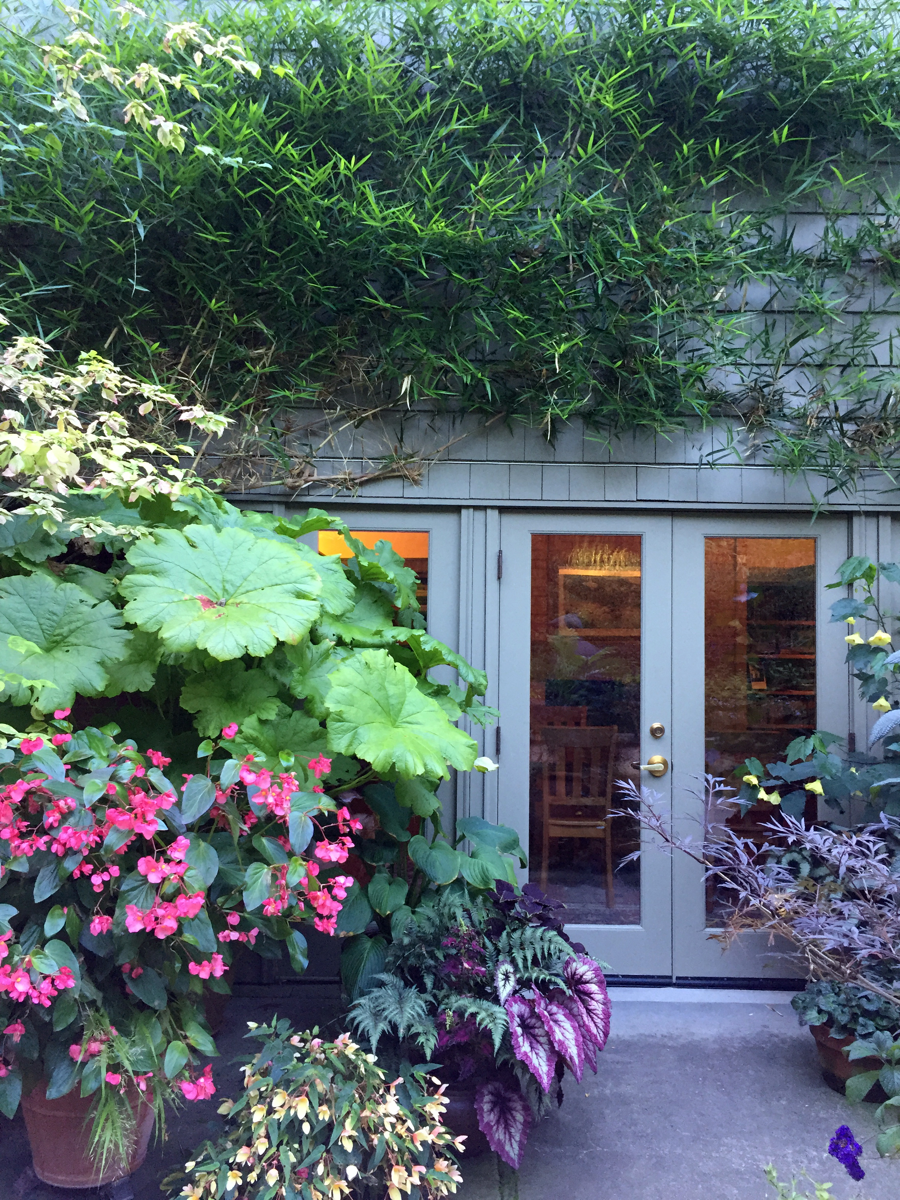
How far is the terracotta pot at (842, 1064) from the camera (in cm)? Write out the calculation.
Edges: (809, 1025), (886, 1099)
Actual size: about 35.0 cm
Apparent size = sqrt((886 - 809)^2 + (1099 - 1025)^2) = 107 px
Focal length: about 810 px
Depth = focal length * actual size / apparent size = 810 * 35.0 / 107 = 265.0 cm
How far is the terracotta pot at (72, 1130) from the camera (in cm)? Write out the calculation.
Edges: (24, 1123), (154, 1123)
Actual size: about 33.1 cm
Apparent size = 154 - 24 = 130 px
Depth = focal length * actual size / apparent size = 810 * 33.1 / 130 = 206.2 cm
